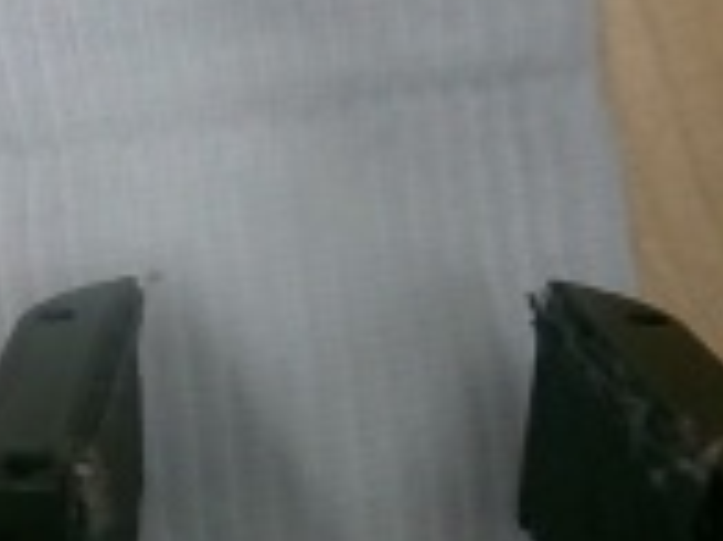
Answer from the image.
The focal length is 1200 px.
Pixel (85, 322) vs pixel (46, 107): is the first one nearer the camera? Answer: Yes.
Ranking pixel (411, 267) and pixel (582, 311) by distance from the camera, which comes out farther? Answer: Pixel (411, 267).
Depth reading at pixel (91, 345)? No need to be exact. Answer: 85 millimetres.
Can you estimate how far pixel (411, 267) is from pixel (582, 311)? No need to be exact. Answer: 28 millimetres.
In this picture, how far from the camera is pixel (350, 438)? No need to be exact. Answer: 115 millimetres.
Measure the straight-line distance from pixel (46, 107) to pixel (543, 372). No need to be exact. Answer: 54 millimetres.
